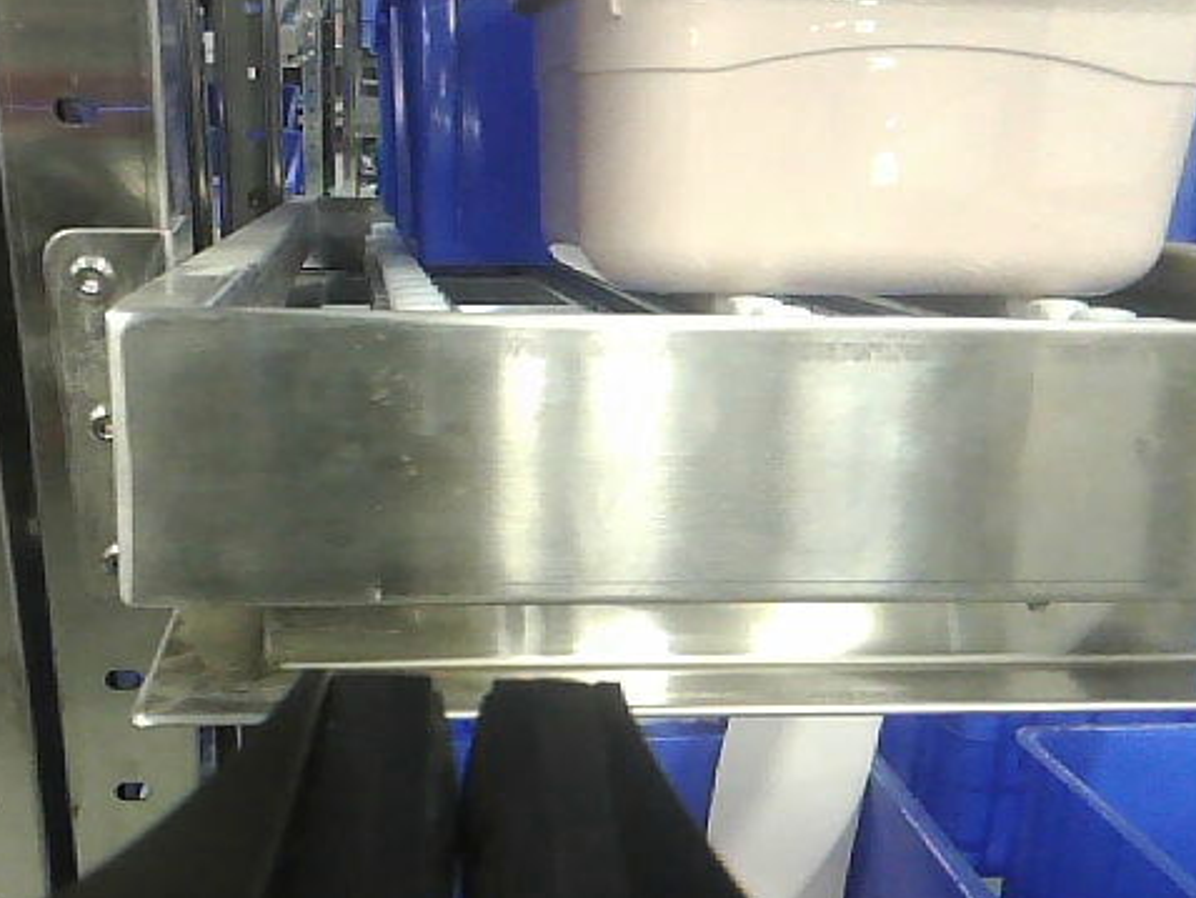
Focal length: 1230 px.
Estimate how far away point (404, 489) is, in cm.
28.4
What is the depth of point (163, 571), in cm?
28.5
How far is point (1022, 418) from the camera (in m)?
0.292
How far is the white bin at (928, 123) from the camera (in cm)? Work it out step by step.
Actual span ≈ 27.1 cm
Endpoints: (544, 123), (1192, 123)
Span in the image = 1192 - 544 = 648 px
Depth = focal length * actual span / span in the image = 1230 * 27.1 / 648 = 51.4 cm
